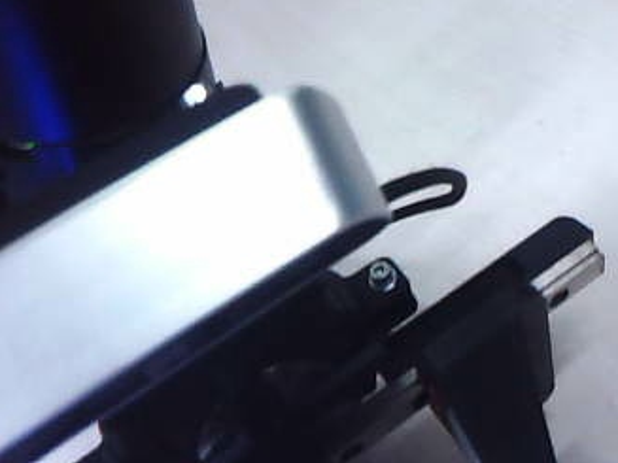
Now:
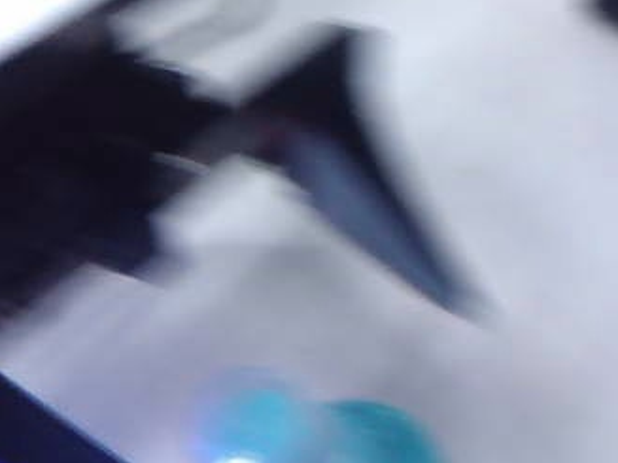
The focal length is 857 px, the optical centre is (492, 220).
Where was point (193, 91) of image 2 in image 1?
moved
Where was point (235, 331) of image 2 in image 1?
hidden
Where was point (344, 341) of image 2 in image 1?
hidden
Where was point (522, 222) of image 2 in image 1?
out of view
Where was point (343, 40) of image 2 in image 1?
moved
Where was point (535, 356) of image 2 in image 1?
out of view
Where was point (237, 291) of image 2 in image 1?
hidden
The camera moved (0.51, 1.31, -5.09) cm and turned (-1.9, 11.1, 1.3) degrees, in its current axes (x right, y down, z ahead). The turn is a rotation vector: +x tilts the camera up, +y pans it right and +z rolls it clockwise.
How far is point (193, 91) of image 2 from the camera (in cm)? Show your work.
Match in image 1: it moved, so can't triangulate
Depth ≈ 21.8 cm
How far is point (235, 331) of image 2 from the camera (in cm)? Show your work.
Match in image 1: hidden, so can't triangulate
Depth ≈ 30.6 cm
